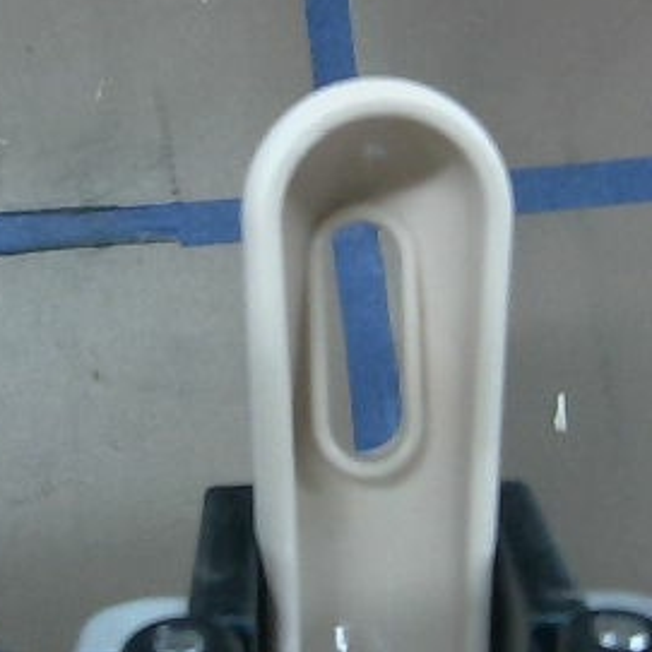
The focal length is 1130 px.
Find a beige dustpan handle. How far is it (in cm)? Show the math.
Position in the image: (376, 540)
Edges: (256, 461), (496, 461)
Apparent size = 496 - 256 = 240 px
True size: about 3.2 cm
Distance from the camera = focal length * true size / apparent size = 1130 * 3.2 / 240 = 15.1 cm
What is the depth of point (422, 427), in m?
0.154
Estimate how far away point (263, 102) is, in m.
0.248
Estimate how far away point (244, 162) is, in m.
0.246
